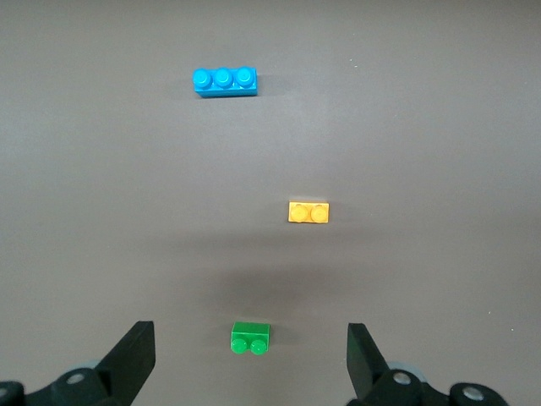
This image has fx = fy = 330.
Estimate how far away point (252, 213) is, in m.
0.554
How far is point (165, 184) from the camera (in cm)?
55.0
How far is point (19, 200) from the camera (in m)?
0.555
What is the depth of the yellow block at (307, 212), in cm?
50.8
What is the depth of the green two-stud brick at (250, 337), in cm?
54.7
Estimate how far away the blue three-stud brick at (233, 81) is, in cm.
49.5
